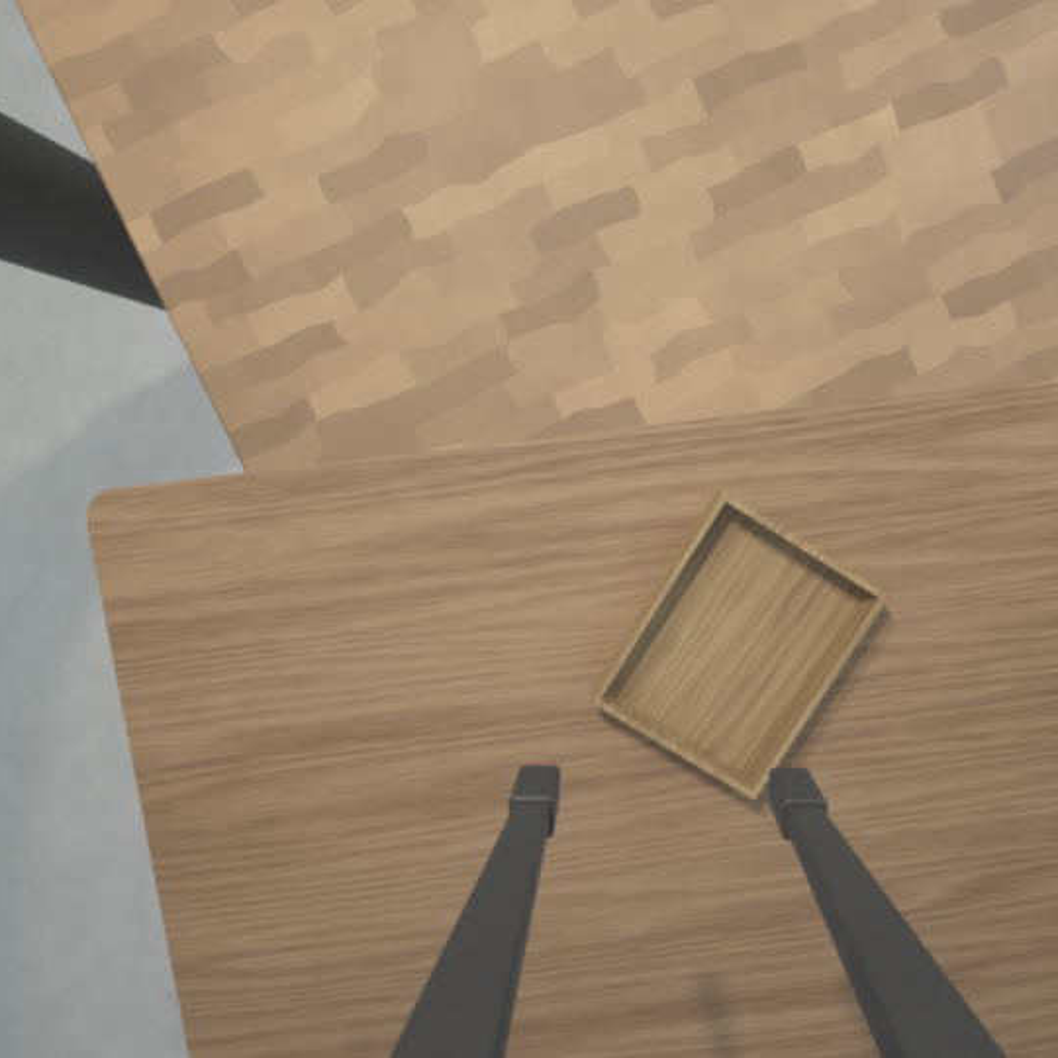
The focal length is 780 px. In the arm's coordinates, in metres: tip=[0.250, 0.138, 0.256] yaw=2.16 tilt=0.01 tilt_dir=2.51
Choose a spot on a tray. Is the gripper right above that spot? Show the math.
Tray: pixel (735, 645)
Where the gripper would land: (636, 585)
Gap right in the image ~ 0.055 m
Gap up in the image ~ -0.032 m
Image right, in the arm's axes = (cos(yaw), sin(yaw)) = (cos(2.16), sin(2.16)) = (-0.556, 0.831)
Image up, in the arm's axes = (-sin(yaw), cos(yaw)) = (-0.831, -0.556)
Move = gap right * image right + gap up * image up = 0.055 * (-0.556, 0.831) + (-0.032) * (-0.831, -0.556) = (-0.004, 0.063) m
New position = tip + move = (0.250, 0.138) + (-0.004, 0.063) = (0.246, 0.201) m
Distance to move = sqrt((-0.004)**2 + 0.063**2) = 0.063 m
Lined up (within 0.02 m)? 0.063 >= 0.02, so no
